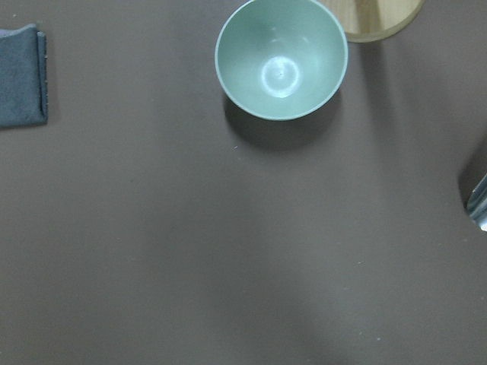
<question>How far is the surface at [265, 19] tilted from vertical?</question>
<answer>32 degrees</answer>
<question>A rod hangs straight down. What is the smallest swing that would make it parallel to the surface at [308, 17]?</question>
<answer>31 degrees</answer>
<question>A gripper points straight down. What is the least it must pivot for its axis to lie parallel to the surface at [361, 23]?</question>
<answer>89 degrees</answer>
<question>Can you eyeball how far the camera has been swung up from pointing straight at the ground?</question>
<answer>8 degrees</answer>
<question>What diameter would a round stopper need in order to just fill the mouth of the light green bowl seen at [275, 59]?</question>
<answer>127 mm</answer>
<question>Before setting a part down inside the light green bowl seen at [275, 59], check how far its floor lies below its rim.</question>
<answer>48 mm</answer>
